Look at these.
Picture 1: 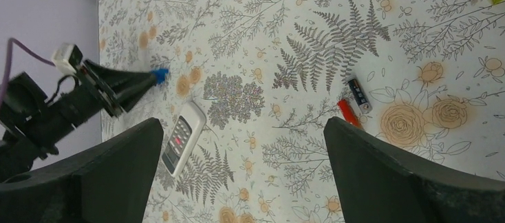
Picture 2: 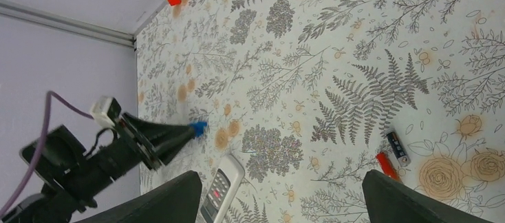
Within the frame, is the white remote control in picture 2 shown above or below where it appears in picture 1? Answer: Below
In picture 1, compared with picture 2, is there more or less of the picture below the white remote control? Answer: More
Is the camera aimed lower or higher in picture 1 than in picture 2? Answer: Lower
